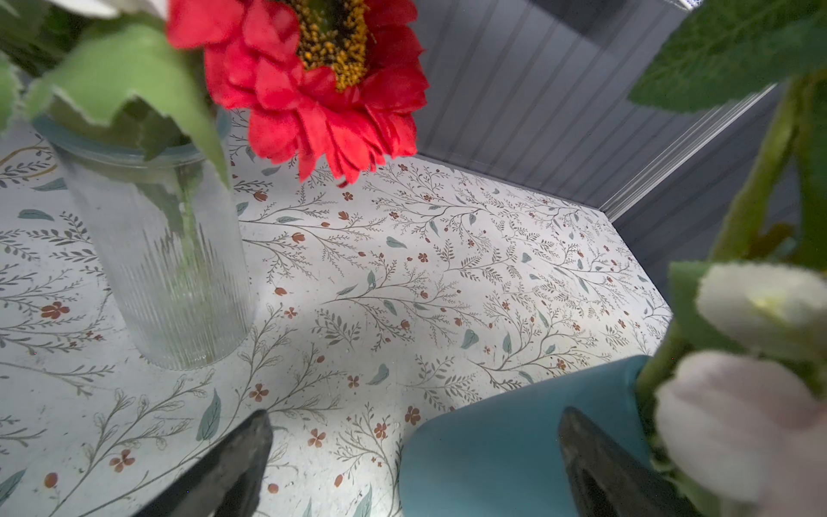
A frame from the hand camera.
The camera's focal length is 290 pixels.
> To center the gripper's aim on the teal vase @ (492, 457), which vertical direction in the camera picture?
Looks like down.
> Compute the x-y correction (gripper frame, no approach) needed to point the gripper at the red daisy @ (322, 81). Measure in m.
0.03 metres to the left and 0.09 metres up, then it's aligned.
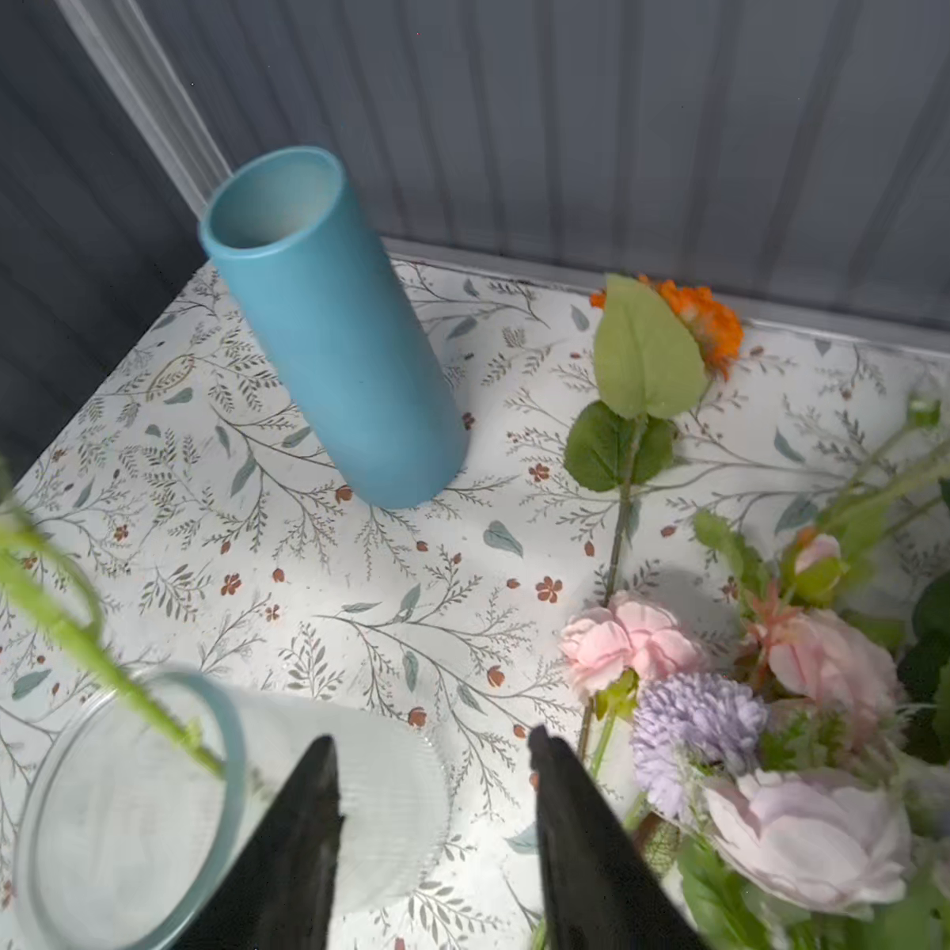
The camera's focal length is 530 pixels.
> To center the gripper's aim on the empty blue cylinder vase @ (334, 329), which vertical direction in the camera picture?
Looks like up.
